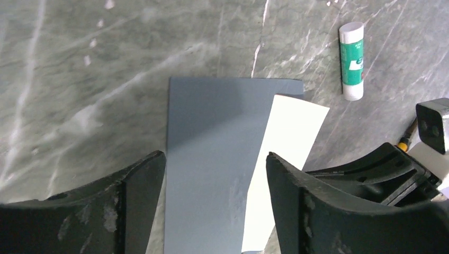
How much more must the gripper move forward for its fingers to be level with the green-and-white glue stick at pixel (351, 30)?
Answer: 11.8cm ahead.
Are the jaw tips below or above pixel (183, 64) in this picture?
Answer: In the picture, the jaw tips are below pixel (183, 64).
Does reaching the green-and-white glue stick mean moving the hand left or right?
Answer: Going by the photo, right.
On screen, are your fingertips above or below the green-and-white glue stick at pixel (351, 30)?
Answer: The fingertips appear below the green-and-white glue stick at pixel (351, 30) in the frame.
